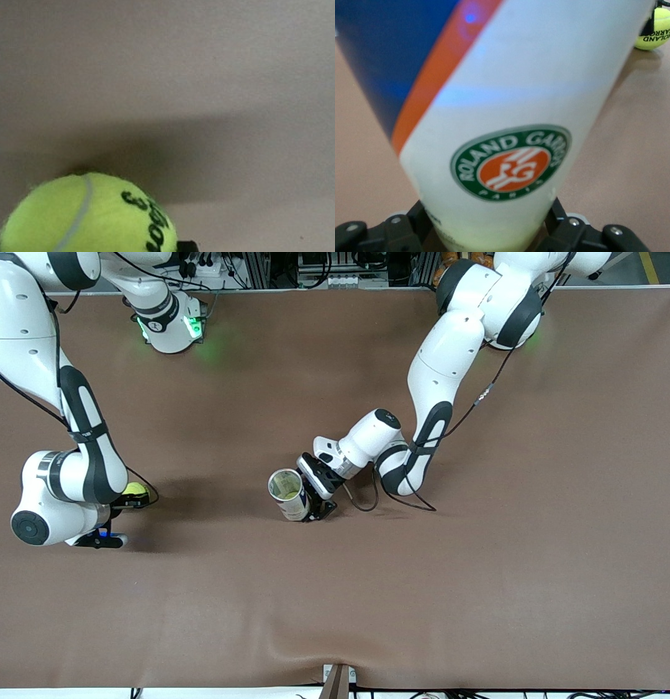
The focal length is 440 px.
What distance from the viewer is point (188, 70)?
0.146 meters

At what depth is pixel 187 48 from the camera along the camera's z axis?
141 millimetres

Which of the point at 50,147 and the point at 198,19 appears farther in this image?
the point at 50,147

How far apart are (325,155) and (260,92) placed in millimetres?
42

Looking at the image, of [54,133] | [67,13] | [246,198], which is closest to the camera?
[67,13]

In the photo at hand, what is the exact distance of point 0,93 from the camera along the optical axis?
0.143 meters

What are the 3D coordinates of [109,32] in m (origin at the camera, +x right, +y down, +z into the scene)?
(-0.018, -0.030, 0.134)

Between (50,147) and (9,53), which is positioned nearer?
(9,53)

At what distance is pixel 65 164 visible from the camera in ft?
0.539

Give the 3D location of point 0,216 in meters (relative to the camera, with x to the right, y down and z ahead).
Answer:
(-0.070, 0.038, 0.177)

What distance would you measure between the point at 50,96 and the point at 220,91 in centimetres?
5.8

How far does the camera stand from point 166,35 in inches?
5.41

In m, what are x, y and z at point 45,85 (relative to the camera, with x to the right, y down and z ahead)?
(-0.041, -0.014, 0.143)

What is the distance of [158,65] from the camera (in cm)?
14.3

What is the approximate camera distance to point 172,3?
0.131 m

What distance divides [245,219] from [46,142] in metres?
0.092

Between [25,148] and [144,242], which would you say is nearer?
[144,242]

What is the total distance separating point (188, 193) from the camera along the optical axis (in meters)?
0.180

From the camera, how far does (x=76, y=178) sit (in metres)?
0.146

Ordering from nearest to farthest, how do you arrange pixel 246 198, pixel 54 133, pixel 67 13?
pixel 67 13
pixel 54 133
pixel 246 198

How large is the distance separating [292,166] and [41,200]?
0.098 metres

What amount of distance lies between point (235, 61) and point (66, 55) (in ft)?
0.183

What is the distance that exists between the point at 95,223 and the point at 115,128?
0.039m
